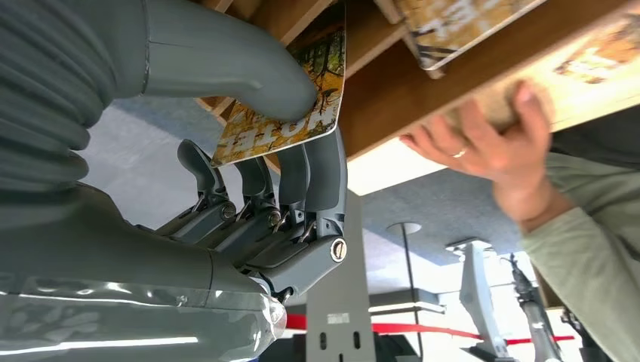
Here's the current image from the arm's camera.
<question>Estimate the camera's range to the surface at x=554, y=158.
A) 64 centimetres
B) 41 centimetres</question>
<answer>A</answer>
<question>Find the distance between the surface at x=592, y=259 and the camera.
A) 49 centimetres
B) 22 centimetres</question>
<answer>A</answer>
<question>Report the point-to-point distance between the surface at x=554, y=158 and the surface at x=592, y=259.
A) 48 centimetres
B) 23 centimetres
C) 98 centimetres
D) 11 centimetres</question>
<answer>B</answer>
